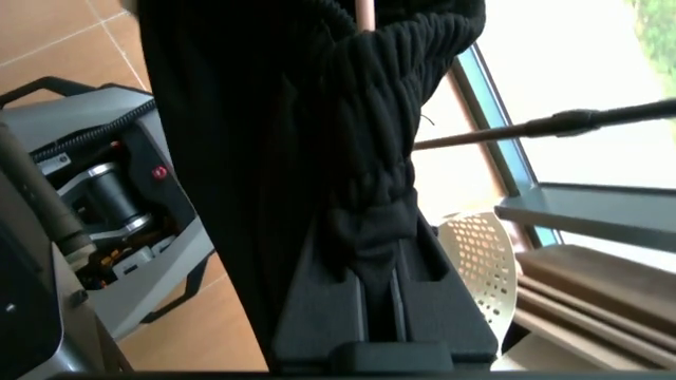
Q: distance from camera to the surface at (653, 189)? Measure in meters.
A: 0.94 meters.
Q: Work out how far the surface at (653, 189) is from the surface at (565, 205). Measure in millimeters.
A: 213 millimeters.
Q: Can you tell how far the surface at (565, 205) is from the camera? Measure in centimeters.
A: 108 centimeters.
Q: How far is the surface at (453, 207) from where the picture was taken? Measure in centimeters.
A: 126 centimeters.
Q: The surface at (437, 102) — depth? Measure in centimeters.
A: 118 centimeters.
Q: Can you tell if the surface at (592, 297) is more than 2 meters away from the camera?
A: Nope.
